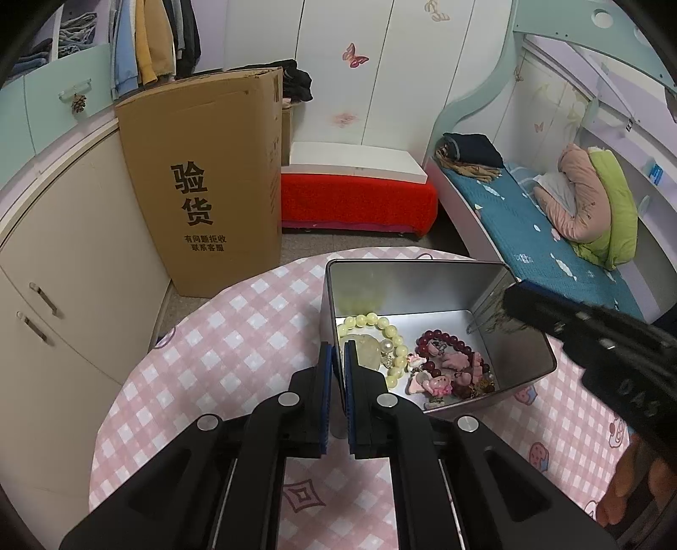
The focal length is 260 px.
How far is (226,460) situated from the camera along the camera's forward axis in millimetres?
58

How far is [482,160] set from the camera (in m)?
1.082

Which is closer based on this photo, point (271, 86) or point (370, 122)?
point (271, 86)

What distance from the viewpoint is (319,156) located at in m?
1.119

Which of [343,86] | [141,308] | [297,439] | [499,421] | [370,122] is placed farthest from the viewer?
[370,122]

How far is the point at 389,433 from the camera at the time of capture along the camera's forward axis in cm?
6.7

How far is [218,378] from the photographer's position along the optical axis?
0.165 m

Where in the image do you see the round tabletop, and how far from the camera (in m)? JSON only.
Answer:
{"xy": [212, 339], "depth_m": 0.184}

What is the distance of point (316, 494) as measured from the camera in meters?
0.124

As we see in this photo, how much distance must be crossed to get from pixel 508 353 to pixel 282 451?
0.619ft

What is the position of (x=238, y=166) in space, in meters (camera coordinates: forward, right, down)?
(0.614, -0.272, -0.313)

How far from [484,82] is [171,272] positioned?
5.940ft

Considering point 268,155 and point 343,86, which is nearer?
point 268,155

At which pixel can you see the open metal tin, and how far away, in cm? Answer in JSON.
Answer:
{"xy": [423, 279], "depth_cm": 18.2}

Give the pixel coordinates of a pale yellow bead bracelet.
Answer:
[381, 324]

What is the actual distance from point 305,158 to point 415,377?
3.712 feet

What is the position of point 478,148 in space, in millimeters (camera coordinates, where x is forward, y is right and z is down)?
(1072, 709, -693)

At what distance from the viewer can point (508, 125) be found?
1.137 meters

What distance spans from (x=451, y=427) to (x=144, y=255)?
3.257 ft

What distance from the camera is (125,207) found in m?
0.580

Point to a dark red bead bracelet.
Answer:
(440, 341)
